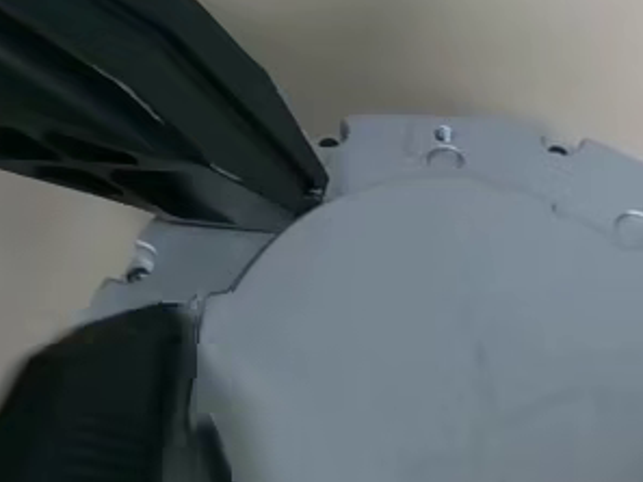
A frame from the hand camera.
Distance of the lid at (x=466, y=381) from the lens?

approx. 0.087 m

In this picture, how far from the camera is point (x=507, y=452)?

approx. 0.083 m

So how far is point (x=507, y=452) from the lid at (x=466, y=381)?

approx. 0.008 m

